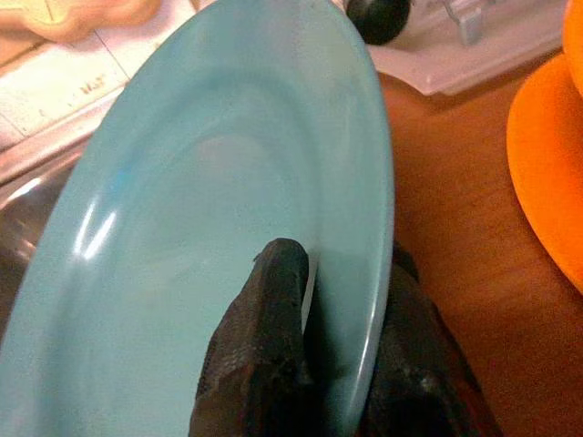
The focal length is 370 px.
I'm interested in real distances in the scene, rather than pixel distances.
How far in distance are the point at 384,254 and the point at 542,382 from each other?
0.263ft

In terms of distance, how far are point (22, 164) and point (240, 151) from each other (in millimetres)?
492

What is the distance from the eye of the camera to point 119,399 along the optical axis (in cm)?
15.2

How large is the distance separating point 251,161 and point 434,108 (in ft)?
0.428

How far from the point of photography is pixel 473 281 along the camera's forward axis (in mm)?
139

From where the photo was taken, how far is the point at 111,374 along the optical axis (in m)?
0.163

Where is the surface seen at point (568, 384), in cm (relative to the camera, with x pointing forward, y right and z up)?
(10.3, 7.8, -4.8)

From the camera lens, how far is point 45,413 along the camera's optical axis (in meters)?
0.167

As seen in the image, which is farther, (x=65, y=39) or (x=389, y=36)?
(x=65, y=39)

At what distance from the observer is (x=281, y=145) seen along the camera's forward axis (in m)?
0.128

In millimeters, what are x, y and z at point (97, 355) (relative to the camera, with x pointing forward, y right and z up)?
(176, -93, -68)

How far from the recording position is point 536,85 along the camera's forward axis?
0.557 feet

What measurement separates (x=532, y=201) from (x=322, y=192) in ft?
0.310

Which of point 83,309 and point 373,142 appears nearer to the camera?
point 373,142

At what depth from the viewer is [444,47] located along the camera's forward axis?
0.239 metres

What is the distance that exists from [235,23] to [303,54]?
56 millimetres

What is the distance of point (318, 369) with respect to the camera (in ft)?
0.223

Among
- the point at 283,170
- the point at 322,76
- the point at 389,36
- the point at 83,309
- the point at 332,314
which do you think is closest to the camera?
the point at 332,314

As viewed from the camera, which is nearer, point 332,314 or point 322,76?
point 332,314

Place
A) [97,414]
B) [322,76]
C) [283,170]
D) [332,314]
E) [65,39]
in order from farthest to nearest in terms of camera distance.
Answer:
1. [65,39]
2. [97,414]
3. [283,170]
4. [322,76]
5. [332,314]

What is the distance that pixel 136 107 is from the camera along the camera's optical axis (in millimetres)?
200

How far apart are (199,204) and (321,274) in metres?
0.096

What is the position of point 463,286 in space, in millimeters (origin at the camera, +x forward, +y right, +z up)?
(140, 66, -28)
